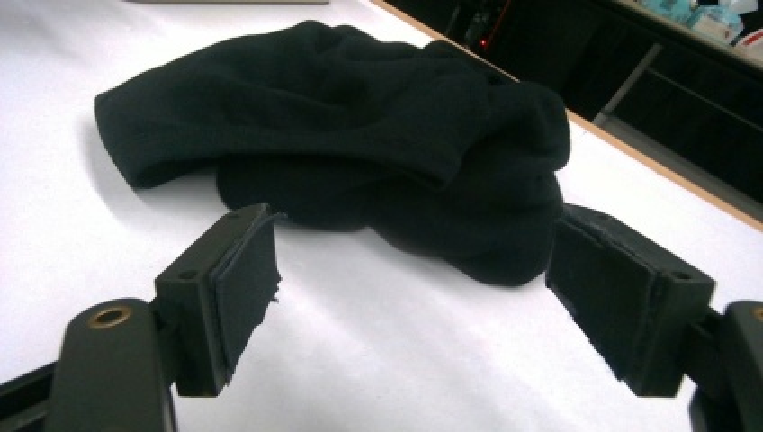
Estimate the physical length of the dark cloth seen at (366, 132) from the picture. Use a full sentence. Along its longest axis, the dark cloth seen at (366, 132) measures 8.5 in.
